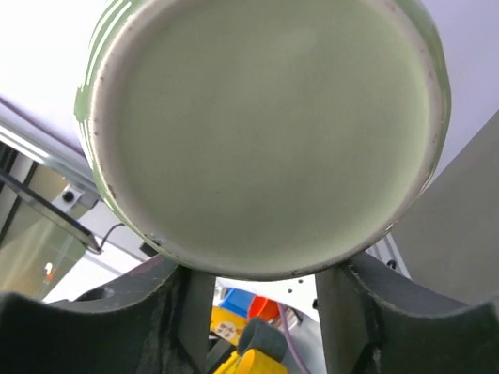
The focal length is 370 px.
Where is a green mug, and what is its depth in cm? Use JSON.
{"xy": [263, 103], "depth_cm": 7.5}
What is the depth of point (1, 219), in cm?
363.9
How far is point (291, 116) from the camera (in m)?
0.08
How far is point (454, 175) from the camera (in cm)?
65.3
